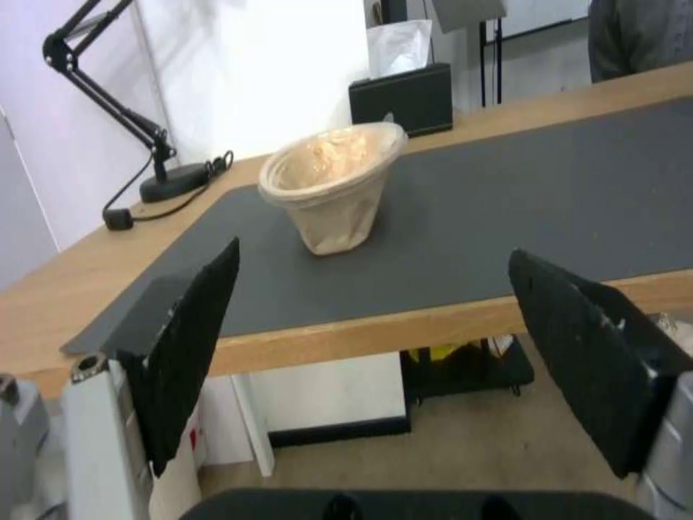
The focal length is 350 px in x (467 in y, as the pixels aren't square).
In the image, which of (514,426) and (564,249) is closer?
(564,249)

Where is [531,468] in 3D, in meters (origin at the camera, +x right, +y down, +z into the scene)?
(0.544, 0.451, 1.019)

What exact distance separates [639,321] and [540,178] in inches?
14.56

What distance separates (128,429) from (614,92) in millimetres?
854

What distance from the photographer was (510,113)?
0.689m

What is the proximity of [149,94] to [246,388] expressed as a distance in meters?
0.691

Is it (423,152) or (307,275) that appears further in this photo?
(423,152)

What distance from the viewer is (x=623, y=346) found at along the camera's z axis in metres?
0.077

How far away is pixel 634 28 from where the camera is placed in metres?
0.961

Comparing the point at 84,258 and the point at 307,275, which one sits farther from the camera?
the point at 84,258

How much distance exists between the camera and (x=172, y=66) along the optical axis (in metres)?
0.854

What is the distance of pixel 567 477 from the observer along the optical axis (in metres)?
0.979

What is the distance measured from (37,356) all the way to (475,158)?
541 mm

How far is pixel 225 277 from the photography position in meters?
0.118

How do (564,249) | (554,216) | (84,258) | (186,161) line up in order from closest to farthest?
1. (564,249)
2. (554,216)
3. (84,258)
4. (186,161)

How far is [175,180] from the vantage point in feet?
2.321

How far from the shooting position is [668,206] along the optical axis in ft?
0.992

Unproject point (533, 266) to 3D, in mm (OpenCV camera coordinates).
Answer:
(59, 1, 110)

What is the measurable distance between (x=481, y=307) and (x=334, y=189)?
131 millimetres

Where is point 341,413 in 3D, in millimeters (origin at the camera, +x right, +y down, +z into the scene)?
(-17, 385, 1197)

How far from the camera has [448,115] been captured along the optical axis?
0.683m

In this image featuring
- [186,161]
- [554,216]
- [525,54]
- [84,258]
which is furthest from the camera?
[525,54]

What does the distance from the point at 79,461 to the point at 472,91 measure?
306.0 cm
